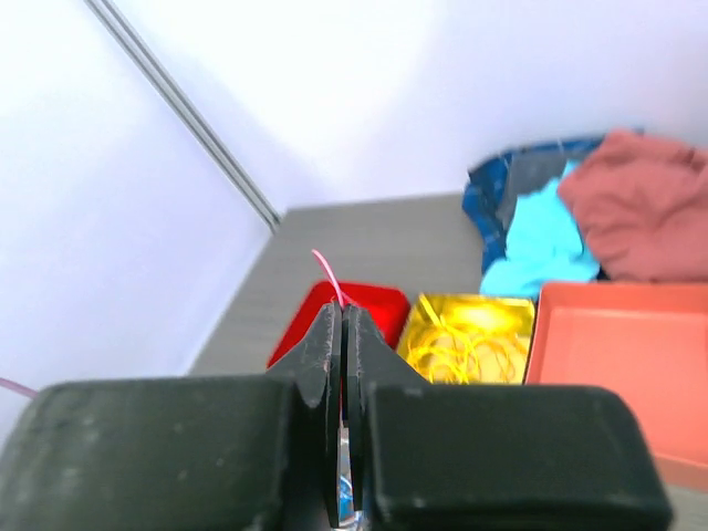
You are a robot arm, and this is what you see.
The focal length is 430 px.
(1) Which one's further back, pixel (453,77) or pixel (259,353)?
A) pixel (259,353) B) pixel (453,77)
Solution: A
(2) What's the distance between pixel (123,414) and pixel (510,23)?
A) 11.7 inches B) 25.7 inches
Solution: B
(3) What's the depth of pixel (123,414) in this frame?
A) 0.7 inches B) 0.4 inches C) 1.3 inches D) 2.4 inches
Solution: C
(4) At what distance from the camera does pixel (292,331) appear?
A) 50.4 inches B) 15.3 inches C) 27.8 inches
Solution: C
